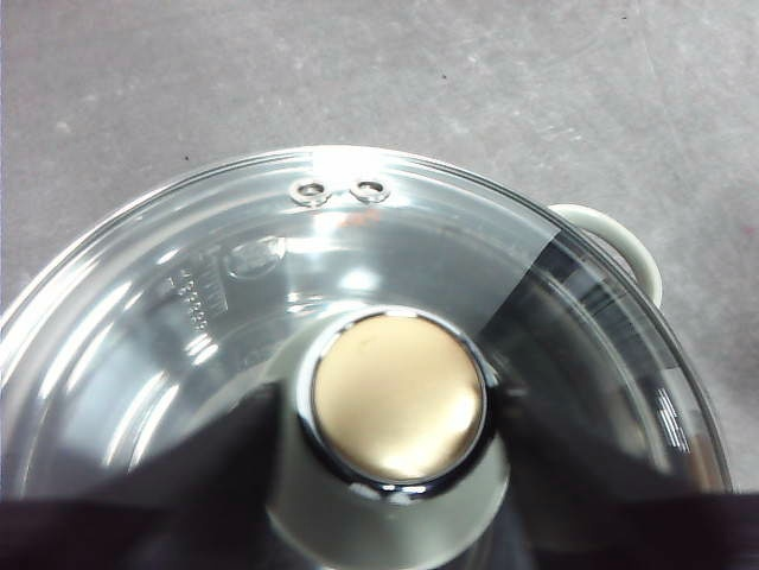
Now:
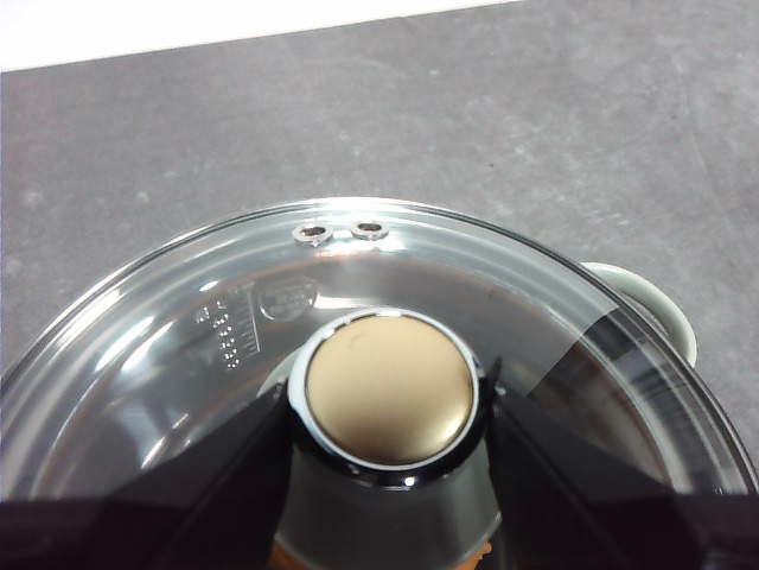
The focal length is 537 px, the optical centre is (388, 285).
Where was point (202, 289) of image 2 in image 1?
[165, 257]
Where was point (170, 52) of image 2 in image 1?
out of view
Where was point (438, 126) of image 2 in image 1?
[385, 31]
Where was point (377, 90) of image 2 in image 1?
out of view
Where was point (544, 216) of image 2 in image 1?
[500, 134]
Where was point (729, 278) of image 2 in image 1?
[675, 192]
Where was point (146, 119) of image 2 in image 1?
[52, 30]
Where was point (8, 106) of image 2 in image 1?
out of view
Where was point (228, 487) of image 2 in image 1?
on the gripper
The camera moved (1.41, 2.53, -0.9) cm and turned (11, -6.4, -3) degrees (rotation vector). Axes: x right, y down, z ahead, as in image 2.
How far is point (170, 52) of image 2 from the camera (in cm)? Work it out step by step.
Same point in image 1: out of view, so can't triangulate
Depth by eye ≈ 56.6 cm
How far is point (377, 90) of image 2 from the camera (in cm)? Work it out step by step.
Same point in image 1: out of view, so can't triangulate
Depth by eye ≈ 54.6 cm
